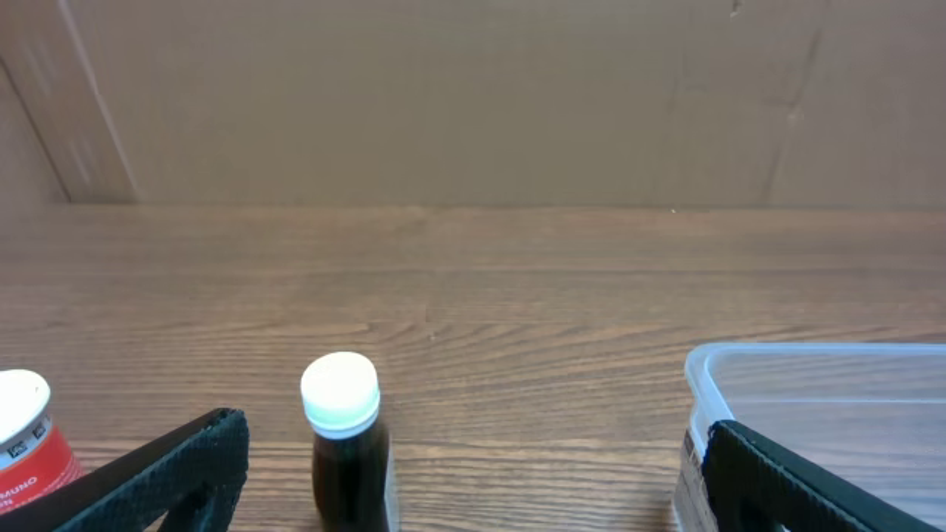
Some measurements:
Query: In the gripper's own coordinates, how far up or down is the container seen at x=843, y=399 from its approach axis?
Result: 9.1 cm down
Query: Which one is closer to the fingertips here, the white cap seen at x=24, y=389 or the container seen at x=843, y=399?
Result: the white cap
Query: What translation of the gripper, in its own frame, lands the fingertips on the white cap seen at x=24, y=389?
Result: 14.1 cm left / 2.8 cm down / 4.6 cm forward
